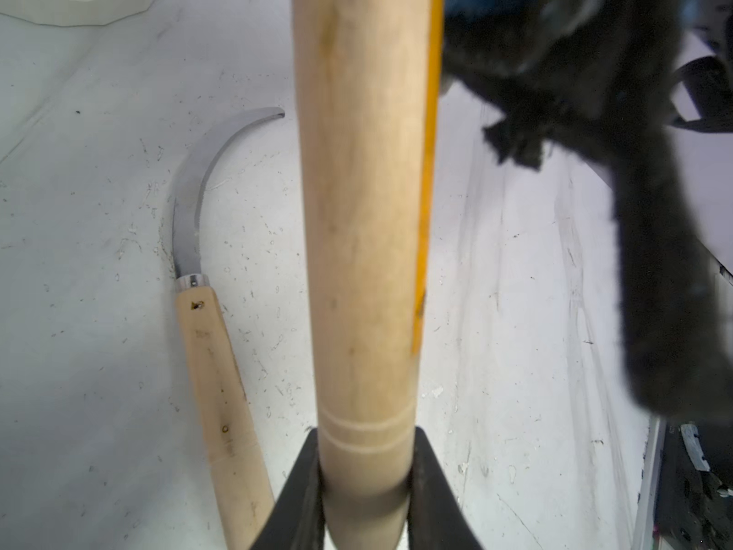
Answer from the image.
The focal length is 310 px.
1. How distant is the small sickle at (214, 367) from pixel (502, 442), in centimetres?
Looks like 20.1 cm.
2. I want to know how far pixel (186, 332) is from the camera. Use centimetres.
Approximately 16.3 cm.
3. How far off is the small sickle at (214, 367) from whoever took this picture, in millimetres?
It's about 160 mm away.
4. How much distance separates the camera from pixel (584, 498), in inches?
I'd estimate 9.2 in.
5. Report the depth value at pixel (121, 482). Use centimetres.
Pixel (121, 482) sits about 14.8 cm away.
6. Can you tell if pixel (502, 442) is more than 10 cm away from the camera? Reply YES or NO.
YES.
